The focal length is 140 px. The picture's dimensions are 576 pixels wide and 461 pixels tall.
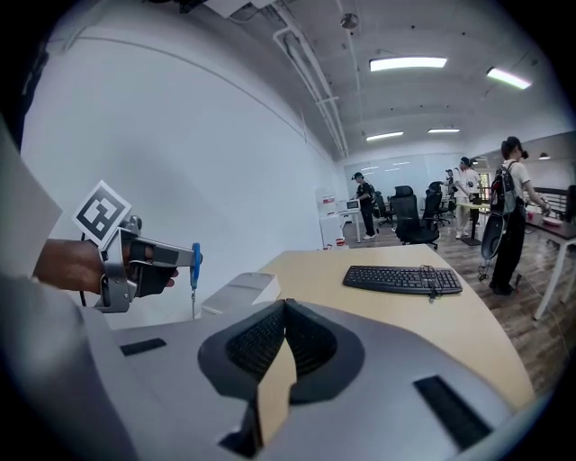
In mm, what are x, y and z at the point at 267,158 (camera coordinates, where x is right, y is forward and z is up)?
(-157, 1018, 607)

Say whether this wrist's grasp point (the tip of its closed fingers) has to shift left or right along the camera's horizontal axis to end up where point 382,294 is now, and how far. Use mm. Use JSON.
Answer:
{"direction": "right", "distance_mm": 333}

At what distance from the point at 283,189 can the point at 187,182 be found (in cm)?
83.6

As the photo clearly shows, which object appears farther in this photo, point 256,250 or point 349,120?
point 349,120

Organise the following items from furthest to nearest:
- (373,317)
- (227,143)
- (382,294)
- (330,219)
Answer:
(330,219) → (227,143) → (382,294) → (373,317)

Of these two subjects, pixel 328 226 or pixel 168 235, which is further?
pixel 328 226

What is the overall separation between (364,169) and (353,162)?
505mm

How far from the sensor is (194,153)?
0.511 meters

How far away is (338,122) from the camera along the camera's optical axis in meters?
2.272

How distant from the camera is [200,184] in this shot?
21.41 inches

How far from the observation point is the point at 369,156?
13.244ft

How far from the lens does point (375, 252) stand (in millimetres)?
707

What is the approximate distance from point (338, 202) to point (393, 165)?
299.2 cm

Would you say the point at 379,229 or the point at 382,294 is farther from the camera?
the point at 379,229

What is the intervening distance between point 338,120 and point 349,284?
3123 mm

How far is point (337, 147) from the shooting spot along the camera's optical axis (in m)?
3.551

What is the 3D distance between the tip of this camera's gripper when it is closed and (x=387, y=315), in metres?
0.397

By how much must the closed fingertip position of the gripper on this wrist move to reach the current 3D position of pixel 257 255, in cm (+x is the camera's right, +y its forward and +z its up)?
(-17.8, 73.8, -8.4)

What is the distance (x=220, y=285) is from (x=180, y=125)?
0.786 meters

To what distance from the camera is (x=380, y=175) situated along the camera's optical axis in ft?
13.154

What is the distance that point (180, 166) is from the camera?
458 millimetres

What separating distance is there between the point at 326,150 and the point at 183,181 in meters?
3.884

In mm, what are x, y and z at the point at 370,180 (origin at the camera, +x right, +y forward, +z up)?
(2953, 4223, 1888)

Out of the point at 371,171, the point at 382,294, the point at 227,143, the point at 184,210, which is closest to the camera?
the point at 382,294

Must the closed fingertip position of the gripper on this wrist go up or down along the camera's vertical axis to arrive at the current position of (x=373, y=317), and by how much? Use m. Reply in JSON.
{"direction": "down", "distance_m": 0.186}

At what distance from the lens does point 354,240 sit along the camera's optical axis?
3.063 m

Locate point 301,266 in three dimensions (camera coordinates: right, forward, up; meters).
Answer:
(0.084, 0.762, -0.185)
